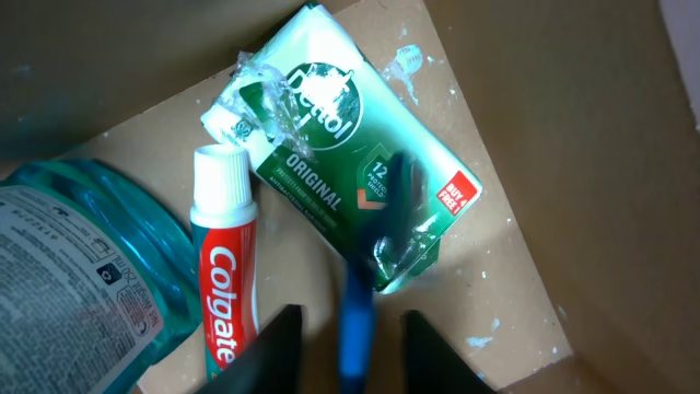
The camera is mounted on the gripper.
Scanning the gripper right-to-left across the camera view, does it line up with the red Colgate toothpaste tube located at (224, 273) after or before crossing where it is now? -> After
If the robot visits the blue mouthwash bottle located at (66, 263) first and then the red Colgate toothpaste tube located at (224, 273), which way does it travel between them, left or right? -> Right
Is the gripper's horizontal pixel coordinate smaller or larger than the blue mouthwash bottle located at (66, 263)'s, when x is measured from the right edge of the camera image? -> Smaller
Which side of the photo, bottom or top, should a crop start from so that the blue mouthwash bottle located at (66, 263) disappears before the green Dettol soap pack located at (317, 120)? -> Bottom
